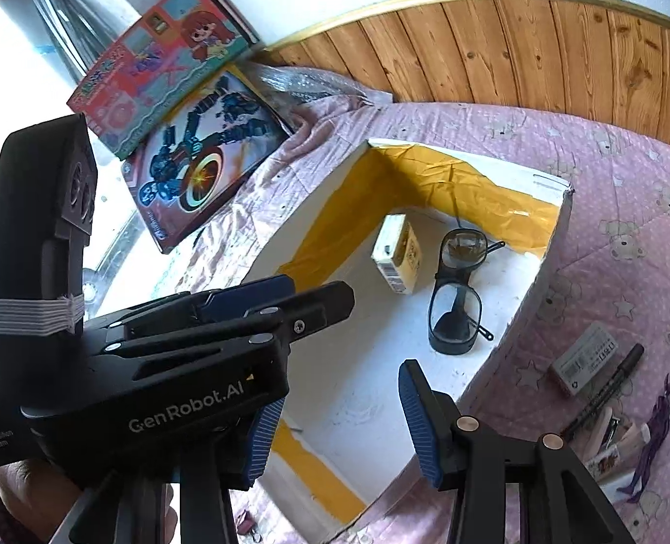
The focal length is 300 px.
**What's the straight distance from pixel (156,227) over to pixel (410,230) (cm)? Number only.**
65.2

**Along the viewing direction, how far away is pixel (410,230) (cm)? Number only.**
30.2

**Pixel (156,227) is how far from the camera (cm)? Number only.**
66.6

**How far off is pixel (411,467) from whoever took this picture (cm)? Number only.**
13.3

